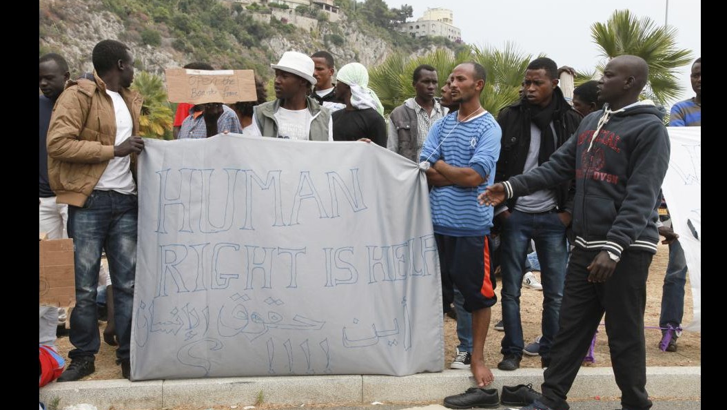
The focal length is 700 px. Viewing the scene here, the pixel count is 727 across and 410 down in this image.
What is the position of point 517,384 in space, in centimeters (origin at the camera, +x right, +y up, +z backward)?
(101, -118, -455)

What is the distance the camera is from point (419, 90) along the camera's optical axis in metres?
6.41

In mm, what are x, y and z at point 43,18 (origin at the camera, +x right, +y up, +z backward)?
(-32959, 19145, -72124)

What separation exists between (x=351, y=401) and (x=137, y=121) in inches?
92.1

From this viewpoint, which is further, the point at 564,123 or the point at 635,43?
the point at 635,43

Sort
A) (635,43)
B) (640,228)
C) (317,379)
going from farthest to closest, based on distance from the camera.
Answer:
(635,43), (317,379), (640,228)

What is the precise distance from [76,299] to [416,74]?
3.54 metres

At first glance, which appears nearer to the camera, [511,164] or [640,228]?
[640,228]

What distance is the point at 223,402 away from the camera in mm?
4339

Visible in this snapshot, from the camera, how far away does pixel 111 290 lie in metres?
5.22

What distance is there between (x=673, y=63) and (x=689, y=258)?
12.0 meters

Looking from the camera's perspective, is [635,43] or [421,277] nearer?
[421,277]

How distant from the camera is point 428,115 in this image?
635cm

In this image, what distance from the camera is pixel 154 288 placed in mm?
4491

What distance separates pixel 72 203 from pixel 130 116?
0.71 m

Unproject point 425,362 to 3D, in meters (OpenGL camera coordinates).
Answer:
(0.41, -1.05, -4.64)

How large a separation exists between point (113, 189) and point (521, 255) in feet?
9.06

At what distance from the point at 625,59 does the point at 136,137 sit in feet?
9.85

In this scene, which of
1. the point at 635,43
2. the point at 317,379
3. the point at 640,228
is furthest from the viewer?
the point at 635,43

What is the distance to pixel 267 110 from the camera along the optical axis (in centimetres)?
519

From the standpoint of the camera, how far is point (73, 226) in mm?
4426

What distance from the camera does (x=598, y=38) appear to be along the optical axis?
16.1 metres

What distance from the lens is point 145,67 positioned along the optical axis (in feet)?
254
